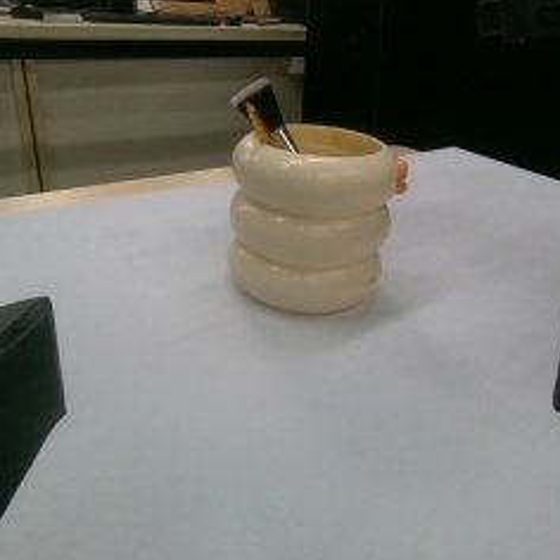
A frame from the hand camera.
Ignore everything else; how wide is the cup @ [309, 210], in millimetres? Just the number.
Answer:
96
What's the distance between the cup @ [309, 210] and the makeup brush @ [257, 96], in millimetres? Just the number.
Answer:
74
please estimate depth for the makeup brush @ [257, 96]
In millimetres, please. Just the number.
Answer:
296
